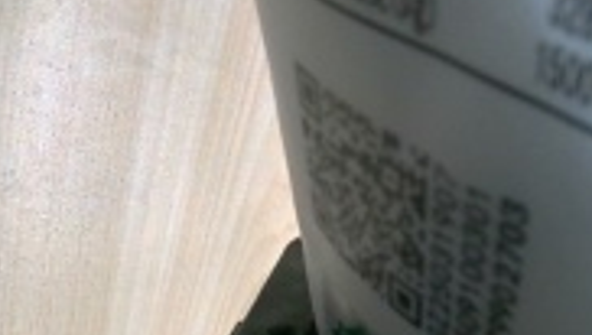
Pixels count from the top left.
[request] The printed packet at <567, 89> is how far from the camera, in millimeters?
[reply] Roughly 44 mm.
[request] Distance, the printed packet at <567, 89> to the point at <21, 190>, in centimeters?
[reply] Roughly 17 cm.
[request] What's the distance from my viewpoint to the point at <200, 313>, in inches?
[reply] Roughly 10 in.
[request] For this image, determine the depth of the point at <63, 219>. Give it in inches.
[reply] Roughly 8 in.
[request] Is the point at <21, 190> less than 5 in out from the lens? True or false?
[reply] False.
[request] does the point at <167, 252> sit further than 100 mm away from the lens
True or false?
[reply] True.
